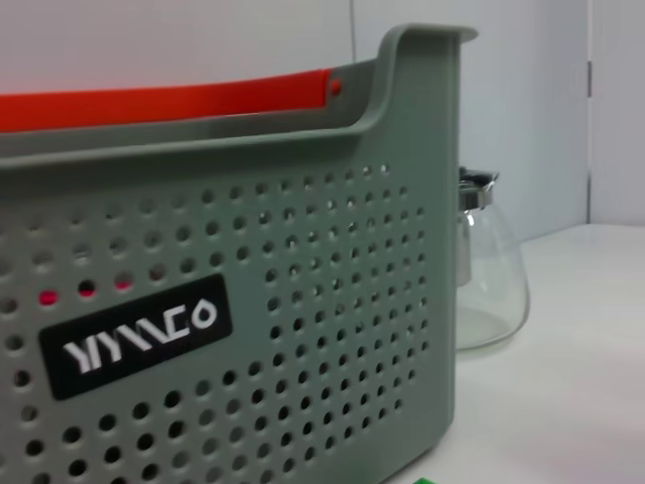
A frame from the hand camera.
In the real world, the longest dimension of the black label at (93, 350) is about 2.3 in.
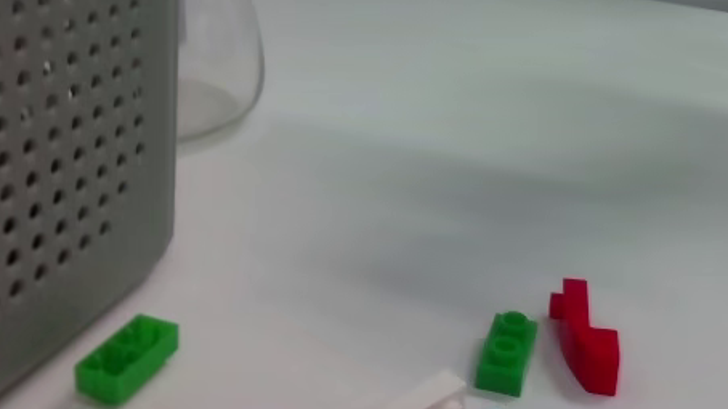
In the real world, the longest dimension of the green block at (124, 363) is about 1.3 in.
